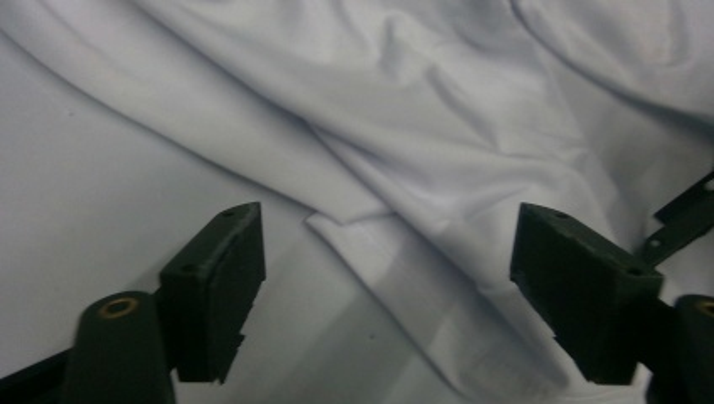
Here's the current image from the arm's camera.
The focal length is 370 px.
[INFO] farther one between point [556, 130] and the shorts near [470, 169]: point [556, 130]
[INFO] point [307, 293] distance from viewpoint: 4.7 in
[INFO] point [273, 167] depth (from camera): 5.3 in
